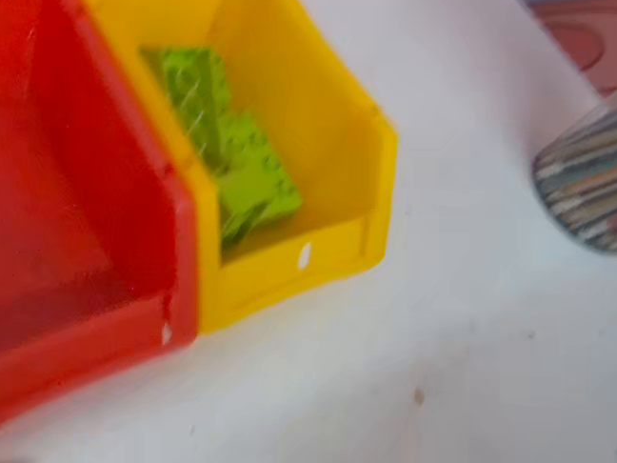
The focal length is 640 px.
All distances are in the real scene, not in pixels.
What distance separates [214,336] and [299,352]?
0.047 m

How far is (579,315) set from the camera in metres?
0.468

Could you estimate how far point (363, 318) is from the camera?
0.383 metres

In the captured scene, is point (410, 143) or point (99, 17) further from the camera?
point (410, 143)

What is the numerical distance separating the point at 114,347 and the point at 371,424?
15.1 cm

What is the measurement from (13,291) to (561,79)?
0.477 meters

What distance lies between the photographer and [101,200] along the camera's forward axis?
30.3 centimetres

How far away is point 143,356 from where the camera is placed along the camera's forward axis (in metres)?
0.269

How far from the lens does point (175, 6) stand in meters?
0.365

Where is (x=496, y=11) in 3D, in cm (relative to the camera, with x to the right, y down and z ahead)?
(14.2, -16.9, 61.2)

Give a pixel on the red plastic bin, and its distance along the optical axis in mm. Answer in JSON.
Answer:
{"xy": [11, 175], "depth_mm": 309}

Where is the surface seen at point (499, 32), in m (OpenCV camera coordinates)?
(0.141, -0.149, 0.598)

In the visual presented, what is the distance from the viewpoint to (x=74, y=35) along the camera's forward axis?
284mm

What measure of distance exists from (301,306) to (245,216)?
0.221 feet

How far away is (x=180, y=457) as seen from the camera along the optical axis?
0.289 m

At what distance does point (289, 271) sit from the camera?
0.323 metres

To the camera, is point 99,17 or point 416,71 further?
point 416,71

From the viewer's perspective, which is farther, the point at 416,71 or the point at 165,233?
the point at 416,71
